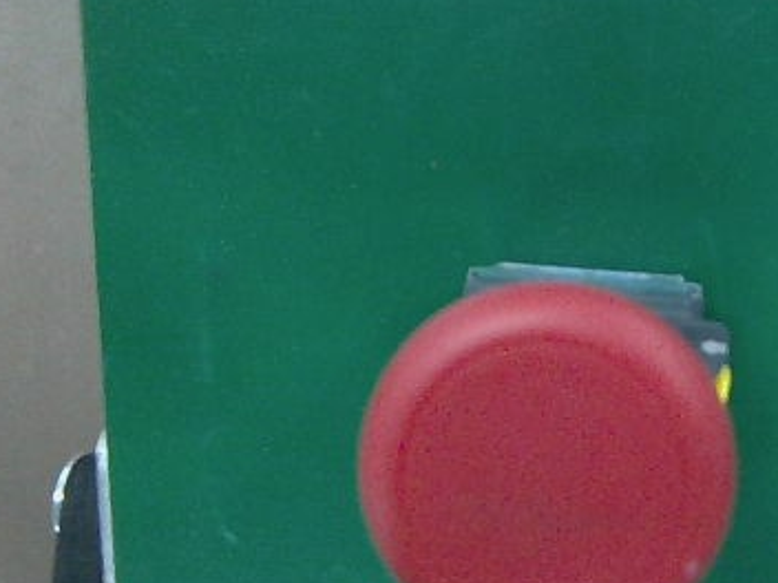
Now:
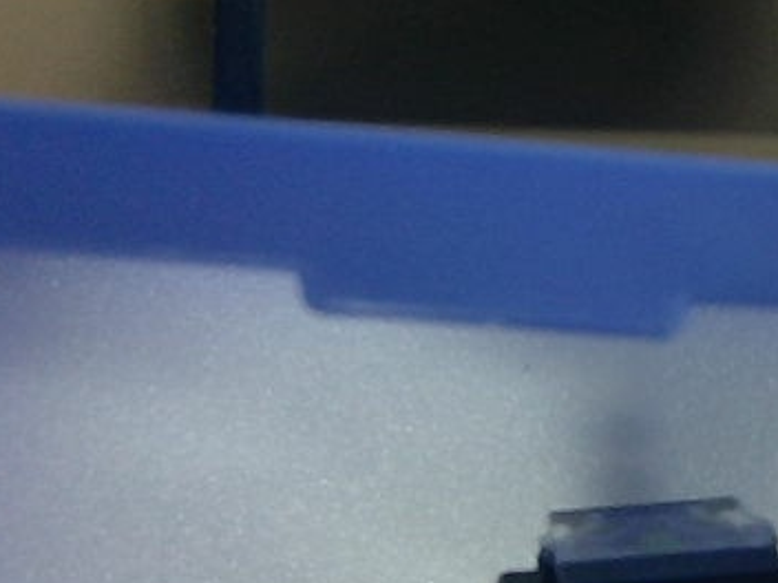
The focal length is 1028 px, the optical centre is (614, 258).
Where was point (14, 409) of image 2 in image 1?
out of view
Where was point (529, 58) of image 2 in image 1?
out of view
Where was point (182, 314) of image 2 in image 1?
out of view
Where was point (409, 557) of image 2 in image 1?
out of view
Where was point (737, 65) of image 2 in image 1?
out of view
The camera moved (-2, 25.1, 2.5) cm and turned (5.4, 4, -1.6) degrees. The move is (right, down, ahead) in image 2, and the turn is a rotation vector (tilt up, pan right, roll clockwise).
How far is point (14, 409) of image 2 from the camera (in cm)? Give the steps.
Match in image 1: out of view, so can't triangulate
Depth by eye ≈ 19.5 cm
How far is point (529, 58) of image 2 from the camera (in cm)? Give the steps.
Match in image 1: out of view, so can't triangulate
Depth by eye ≈ 21.8 cm
